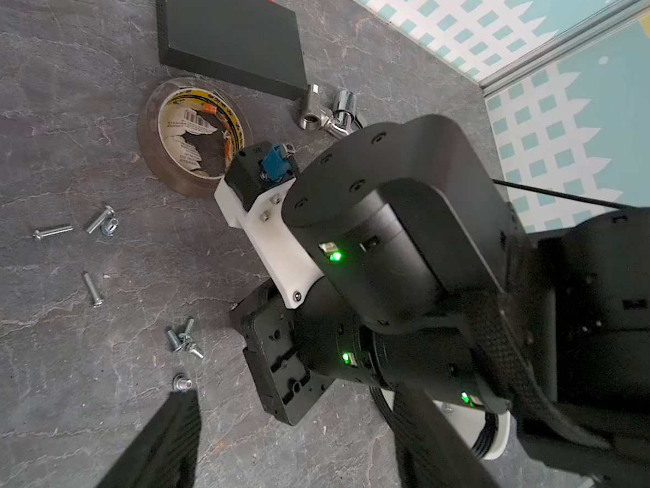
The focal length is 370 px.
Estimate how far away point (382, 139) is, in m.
0.14
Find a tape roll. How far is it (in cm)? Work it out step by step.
Pixel: (195, 132)
Edges: (158, 179), (220, 91)
Size in the image = √((220 - 158)² + (179 - 91)²) = 108 px
True size ≈ 9.8 cm
Depth = focal length × true size / size in the image = 370 × 9.8 / 108 = 33.6 cm
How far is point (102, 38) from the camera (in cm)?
31.0
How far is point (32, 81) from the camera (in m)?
0.27
